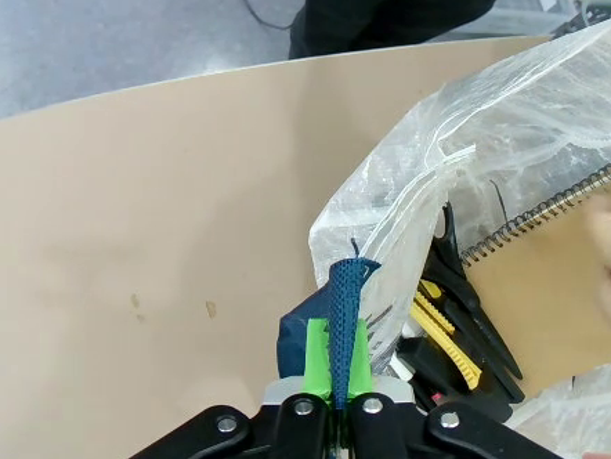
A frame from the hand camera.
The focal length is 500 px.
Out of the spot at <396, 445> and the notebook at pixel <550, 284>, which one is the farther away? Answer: The notebook at pixel <550, 284>.
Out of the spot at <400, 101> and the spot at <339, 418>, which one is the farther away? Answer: The spot at <400, 101>.
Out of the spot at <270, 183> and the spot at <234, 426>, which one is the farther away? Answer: The spot at <270, 183>.
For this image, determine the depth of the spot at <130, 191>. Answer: 37.8 cm.
